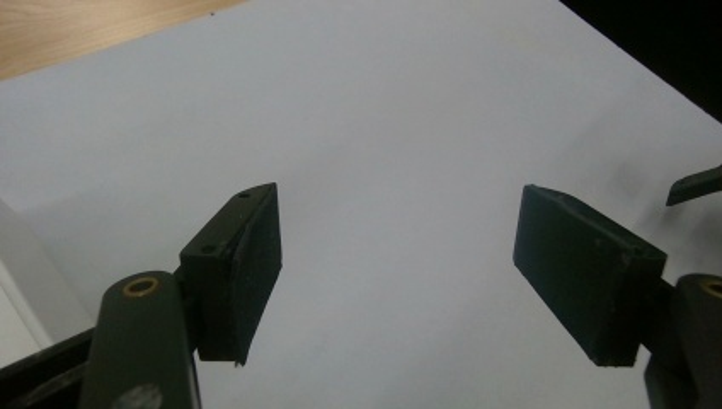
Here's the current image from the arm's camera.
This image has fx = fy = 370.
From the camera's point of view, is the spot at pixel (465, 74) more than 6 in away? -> Yep
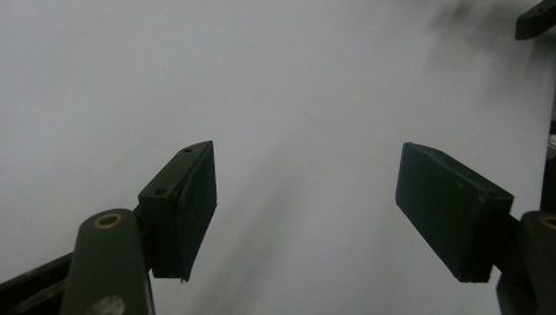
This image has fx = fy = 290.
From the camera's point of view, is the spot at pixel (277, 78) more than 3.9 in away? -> Yep
